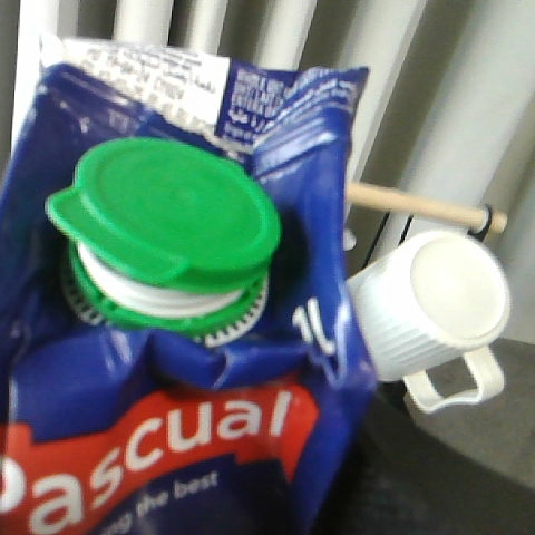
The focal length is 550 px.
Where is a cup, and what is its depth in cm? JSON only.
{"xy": [433, 301], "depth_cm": 32.1}
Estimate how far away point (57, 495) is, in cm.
7.1
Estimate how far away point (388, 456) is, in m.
0.072
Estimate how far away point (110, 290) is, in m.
0.074
